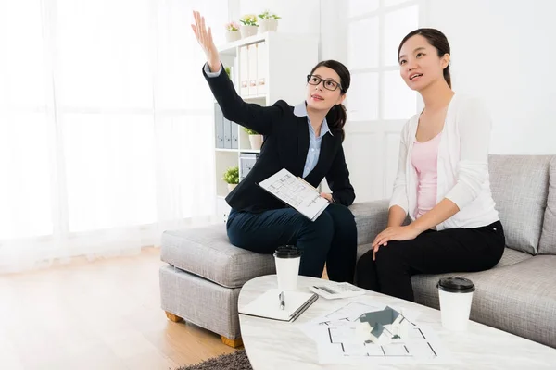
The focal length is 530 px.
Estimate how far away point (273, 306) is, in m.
1.376
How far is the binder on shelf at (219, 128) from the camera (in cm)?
391.8
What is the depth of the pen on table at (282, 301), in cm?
135.4
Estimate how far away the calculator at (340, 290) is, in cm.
148.2
